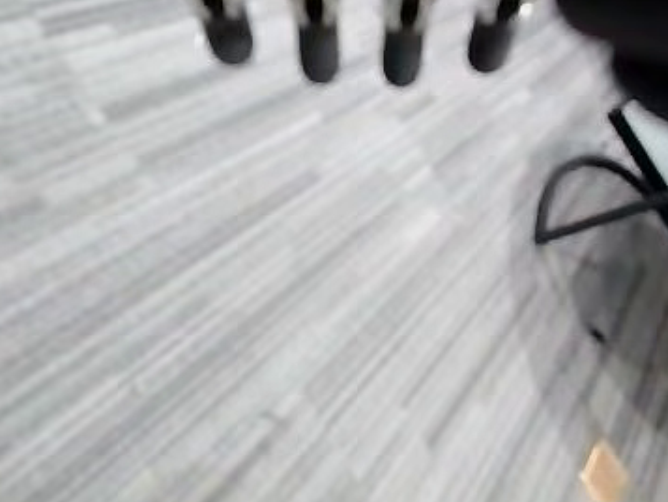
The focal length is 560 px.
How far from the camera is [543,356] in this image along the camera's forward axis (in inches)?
38.13

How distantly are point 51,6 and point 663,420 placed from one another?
1273 mm

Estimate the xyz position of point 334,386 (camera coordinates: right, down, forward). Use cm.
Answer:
(0.2, 16.2, 69.9)

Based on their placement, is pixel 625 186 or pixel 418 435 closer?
pixel 418 435

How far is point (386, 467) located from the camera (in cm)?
70.8

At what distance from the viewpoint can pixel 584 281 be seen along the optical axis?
1.139 m

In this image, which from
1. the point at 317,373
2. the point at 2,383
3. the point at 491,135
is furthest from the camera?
the point at 491,135

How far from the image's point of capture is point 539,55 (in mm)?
1384

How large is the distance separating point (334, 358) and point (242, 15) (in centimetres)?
60.6

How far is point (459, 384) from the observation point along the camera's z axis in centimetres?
82.9

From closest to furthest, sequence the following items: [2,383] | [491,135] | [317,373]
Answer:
1. [2,383]
2. [317,373]
3. [491,135]

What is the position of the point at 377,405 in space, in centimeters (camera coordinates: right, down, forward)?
(5.6, 19.3, 73.0)

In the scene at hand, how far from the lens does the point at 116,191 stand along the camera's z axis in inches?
23.96

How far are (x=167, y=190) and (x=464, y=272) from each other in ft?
1.623

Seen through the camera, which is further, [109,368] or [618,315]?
[618,315]

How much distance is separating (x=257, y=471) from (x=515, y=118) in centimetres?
91.2

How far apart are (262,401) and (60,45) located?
44.2 centimetres

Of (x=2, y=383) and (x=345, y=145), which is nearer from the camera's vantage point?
(x=2, y=383)

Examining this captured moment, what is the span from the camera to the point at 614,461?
0.988 meters

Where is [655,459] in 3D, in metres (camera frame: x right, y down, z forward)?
(0.618, 0.397, 1.079)

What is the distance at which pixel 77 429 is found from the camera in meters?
0.523

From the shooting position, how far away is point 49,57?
23.78 inches

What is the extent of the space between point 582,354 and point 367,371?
1.715ft
